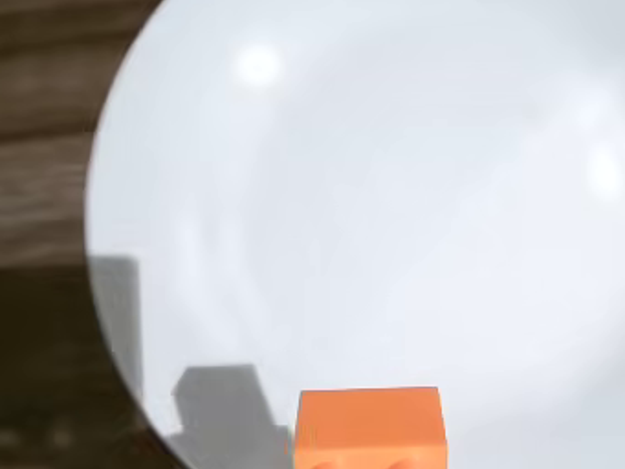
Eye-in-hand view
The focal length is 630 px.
Camera distance of the point at (x=242, y=308)? Roughly is fine. Answer: 6 inches.
Which is farther out, the plate at (x=552, y=87) or the point at (x=603, y=361)? Answer: The plate at (x=552, y=87).
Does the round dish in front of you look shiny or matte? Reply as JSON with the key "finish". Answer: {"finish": "shiny"}
how far away is the point at (x=314, y=43) from the camera in this shot
Roughly is fine. Answer: 7 inches.
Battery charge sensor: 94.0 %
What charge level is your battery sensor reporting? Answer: 94.0 %
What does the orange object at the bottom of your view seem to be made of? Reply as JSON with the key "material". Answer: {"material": "plastic"}
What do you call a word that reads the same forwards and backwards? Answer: A palindrome
For this image, determine the depth of the point at (x=484, y=235). Roughly is fine. Answer: 7 inches.
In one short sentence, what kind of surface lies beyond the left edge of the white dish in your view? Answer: It is a dark brown surface with a wood-like grain.
